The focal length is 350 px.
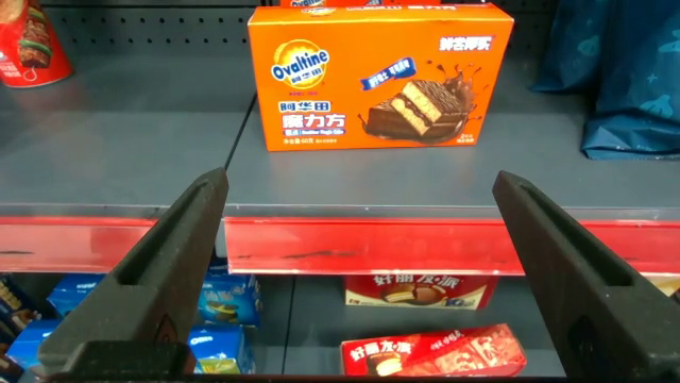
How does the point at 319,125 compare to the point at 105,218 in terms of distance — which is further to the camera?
the point at 319,125

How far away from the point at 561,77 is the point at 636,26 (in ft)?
0.30

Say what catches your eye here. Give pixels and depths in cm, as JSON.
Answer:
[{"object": "orange box", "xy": [377, 77], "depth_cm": 30.3}]

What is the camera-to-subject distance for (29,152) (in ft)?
0.98

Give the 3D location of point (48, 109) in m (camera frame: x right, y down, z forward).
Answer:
(-0.297, -0.084, 0.352)

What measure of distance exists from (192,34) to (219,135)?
217 mm

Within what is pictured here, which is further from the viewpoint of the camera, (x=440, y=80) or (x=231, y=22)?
(x=231, y=22)

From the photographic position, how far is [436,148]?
32.4cm

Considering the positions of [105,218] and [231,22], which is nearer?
[105,218]

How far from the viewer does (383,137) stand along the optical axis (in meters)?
0.34

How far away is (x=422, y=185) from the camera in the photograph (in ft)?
0.92

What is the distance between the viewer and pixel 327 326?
574mm

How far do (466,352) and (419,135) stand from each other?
35.5cm

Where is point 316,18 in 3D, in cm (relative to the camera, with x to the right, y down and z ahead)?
(-1.8, -13.5, 27.2)

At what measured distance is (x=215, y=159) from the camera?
0.30 metres

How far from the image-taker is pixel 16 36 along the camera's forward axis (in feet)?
1.21

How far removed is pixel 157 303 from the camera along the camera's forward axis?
73mm

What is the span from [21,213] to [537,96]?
49.1 cm
